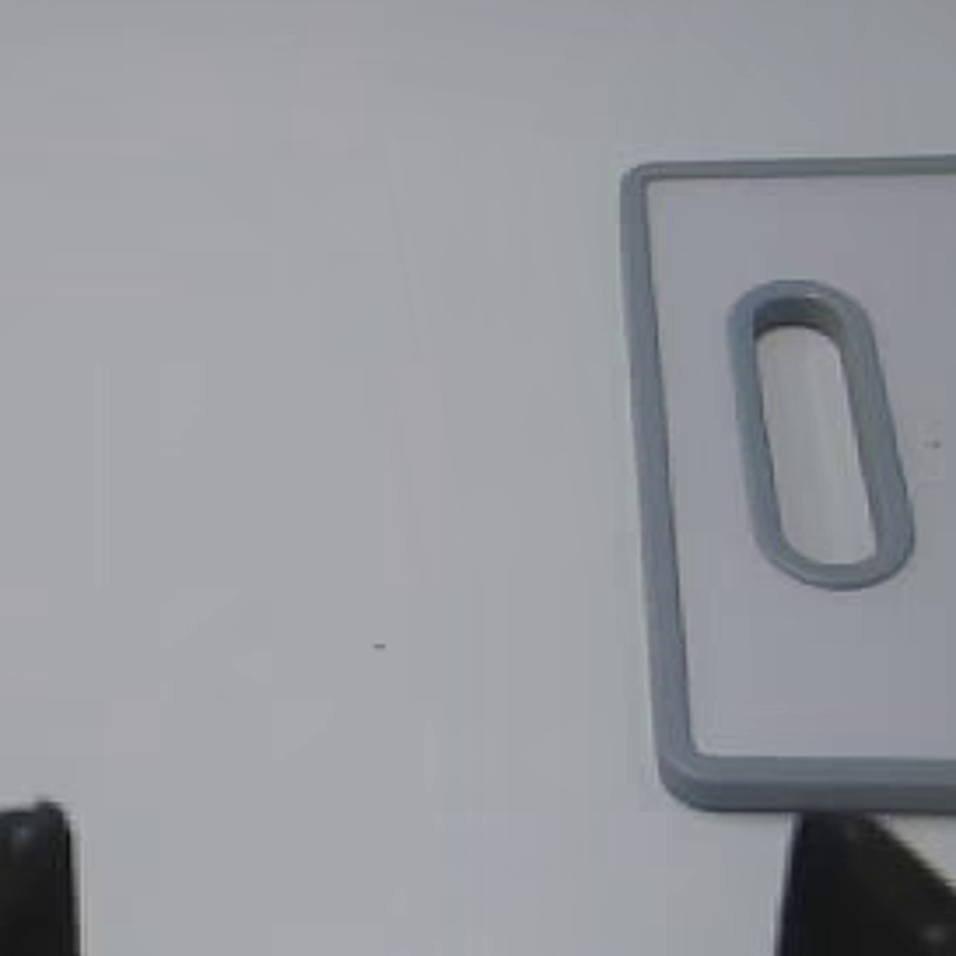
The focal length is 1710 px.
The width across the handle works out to 0.040 m.
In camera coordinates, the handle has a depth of 0.491 m.
